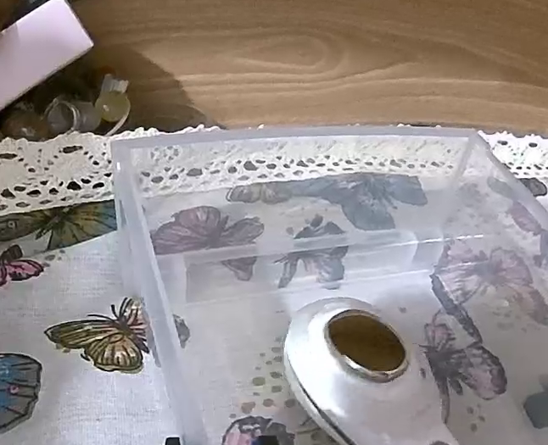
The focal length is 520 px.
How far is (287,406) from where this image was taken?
0.188 metres

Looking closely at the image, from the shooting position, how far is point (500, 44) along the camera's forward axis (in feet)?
1.307

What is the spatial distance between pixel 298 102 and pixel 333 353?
257 mm

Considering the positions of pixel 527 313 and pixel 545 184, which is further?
pixel 545 184

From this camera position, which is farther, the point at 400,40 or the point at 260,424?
the point at 400,40

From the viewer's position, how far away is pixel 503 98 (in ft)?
1.426

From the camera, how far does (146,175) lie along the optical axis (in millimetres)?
192

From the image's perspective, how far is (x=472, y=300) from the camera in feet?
0.824

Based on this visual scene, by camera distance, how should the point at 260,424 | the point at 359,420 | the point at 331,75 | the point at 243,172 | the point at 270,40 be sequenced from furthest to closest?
the point at 331,75
the point at 270,40
the point at 243,172
the point at 260,424
the point at 359,420

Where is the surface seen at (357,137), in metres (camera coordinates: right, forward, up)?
(0.035, 0.215, 0.036)

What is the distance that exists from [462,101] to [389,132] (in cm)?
24.6

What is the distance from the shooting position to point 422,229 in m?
0.262

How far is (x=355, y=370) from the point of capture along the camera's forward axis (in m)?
0.155

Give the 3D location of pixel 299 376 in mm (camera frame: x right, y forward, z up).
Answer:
(9, 163, -50)

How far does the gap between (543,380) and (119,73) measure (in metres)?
0.303

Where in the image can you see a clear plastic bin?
[392, 172]

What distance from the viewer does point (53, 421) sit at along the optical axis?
16.4 cm

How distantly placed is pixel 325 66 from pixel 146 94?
0.425ft
